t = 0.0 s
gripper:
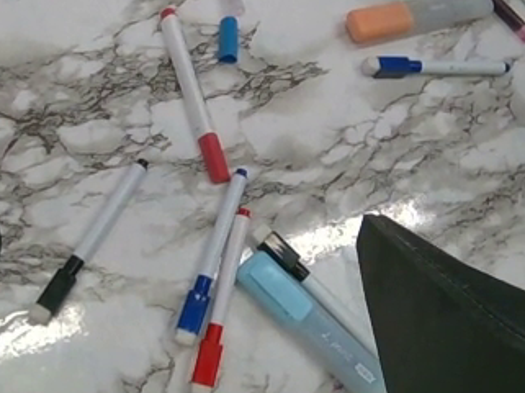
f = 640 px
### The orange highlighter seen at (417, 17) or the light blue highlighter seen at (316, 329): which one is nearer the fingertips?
It's the light blue highlighter.

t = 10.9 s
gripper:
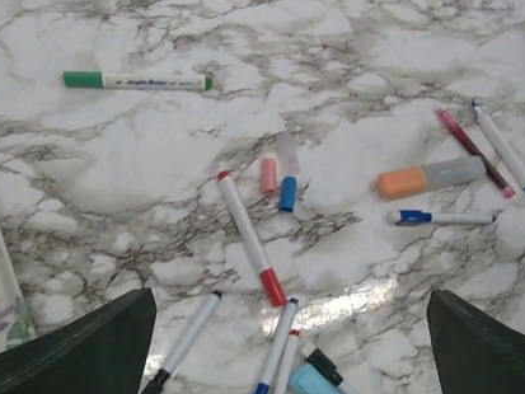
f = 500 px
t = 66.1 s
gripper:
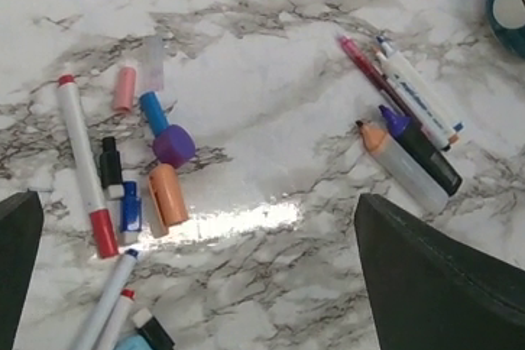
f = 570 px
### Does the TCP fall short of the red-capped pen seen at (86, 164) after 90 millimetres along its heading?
yes

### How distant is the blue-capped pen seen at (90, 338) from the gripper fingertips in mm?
Something like 226 millimetres.

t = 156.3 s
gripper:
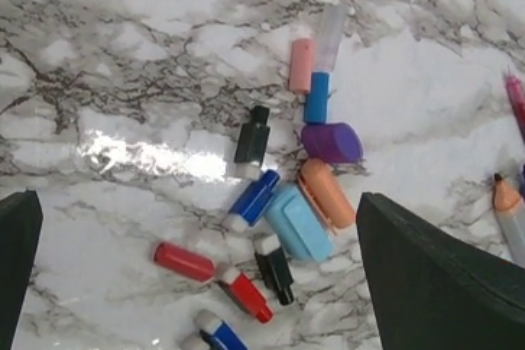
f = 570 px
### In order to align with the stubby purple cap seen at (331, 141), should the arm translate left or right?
right

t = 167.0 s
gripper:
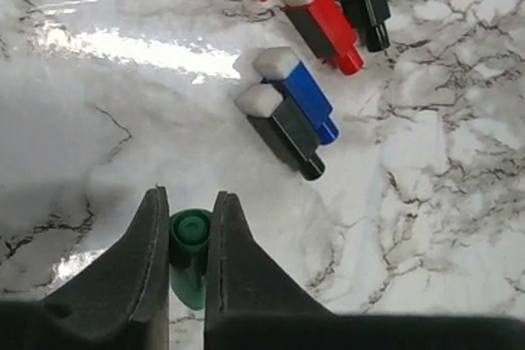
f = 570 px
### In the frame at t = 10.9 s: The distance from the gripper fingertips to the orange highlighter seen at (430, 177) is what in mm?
347 millimetres away.

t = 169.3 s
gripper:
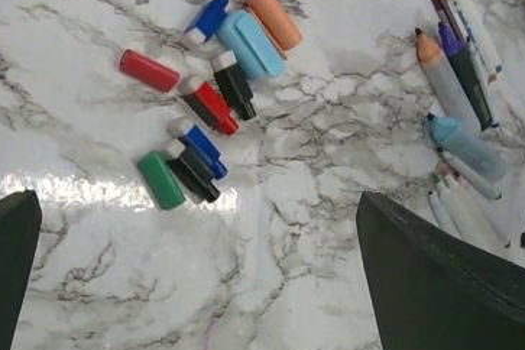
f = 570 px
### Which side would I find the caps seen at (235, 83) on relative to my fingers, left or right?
The caps seen at (235, 83)? right.

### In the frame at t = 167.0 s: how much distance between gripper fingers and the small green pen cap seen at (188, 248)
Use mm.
Approximately 23 millimetres.

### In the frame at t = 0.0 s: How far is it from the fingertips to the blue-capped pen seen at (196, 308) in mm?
223 millimetres away.

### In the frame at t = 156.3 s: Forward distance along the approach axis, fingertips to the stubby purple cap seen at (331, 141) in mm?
117 millimetres.

